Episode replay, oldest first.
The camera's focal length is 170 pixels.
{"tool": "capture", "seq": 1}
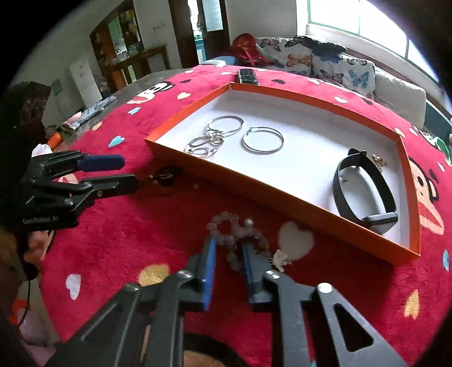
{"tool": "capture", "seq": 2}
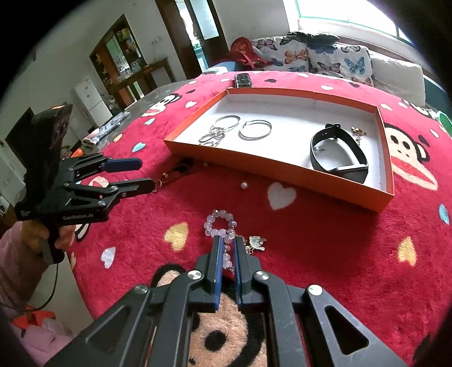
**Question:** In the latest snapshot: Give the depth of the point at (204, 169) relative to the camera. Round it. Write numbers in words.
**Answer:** twenty-two centimetres

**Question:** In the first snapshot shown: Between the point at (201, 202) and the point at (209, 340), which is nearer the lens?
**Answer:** the point at (209, 340)

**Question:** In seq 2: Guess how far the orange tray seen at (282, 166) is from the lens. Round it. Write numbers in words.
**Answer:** fifteen centimetres

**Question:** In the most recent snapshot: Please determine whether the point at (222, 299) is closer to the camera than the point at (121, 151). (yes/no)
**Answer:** yes

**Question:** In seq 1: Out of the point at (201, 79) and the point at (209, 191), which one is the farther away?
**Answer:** the point at (201, 79)

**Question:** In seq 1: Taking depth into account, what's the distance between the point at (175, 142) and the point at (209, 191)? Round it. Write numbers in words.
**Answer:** ten centimetres

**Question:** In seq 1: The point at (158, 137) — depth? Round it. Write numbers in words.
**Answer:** twenty centimetres

